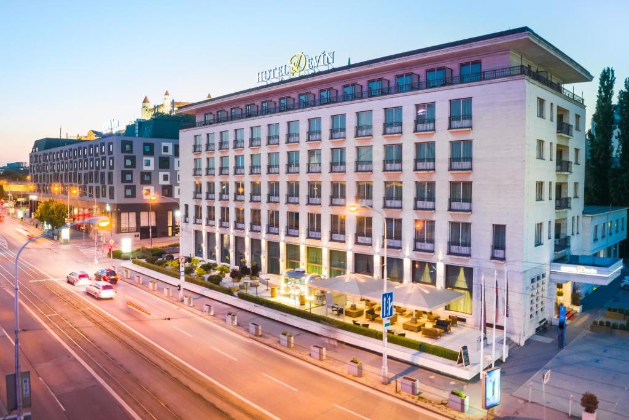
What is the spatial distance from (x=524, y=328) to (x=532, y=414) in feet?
42.4

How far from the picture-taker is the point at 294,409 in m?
23.9

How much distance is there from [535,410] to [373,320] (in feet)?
52.0

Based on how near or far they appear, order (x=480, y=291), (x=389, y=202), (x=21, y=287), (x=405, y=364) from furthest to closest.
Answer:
(x=21, y=287) > (x=389, y=202) > (x=480, y=291) > (x=405, y=364)

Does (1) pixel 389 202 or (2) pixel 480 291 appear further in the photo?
(1) pixel 389 202

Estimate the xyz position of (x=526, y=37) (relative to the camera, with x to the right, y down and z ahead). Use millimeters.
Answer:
(16709, -13590, 35719)

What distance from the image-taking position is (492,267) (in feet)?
121

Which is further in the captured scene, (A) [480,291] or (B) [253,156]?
(B) [253,156]

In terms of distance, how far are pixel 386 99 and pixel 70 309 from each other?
36516 mm

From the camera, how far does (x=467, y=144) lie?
3866 centimetres

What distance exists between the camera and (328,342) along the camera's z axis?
34875 millimetres

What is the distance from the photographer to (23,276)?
59.4 metres

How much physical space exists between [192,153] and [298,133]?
23534 mm

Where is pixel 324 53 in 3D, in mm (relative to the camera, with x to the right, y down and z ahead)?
(1109, -18173, 52844)

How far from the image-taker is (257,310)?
4291cm

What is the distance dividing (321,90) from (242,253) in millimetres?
24301

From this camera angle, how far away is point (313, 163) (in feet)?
168

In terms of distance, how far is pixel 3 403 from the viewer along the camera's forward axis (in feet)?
80.8

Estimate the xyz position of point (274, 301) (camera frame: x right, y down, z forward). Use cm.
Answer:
(-387, 893, 4428)

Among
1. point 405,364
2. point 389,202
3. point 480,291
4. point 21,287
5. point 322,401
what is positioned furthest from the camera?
point 21,287

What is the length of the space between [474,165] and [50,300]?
43.7m

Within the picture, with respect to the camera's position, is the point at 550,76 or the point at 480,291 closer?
the point at 480,291

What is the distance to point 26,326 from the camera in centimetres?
3766
